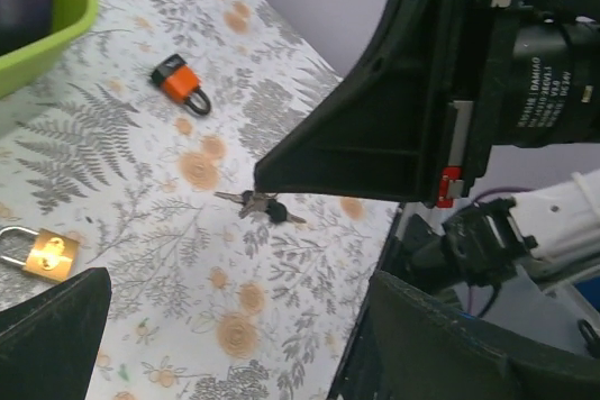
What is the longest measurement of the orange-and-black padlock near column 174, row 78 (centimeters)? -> 7.2
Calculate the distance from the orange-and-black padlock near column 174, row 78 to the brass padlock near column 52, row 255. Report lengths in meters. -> 0.241
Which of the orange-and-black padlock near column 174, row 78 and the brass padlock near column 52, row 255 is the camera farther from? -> orange-and-black padlock
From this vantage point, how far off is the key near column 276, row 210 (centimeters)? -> 48.4
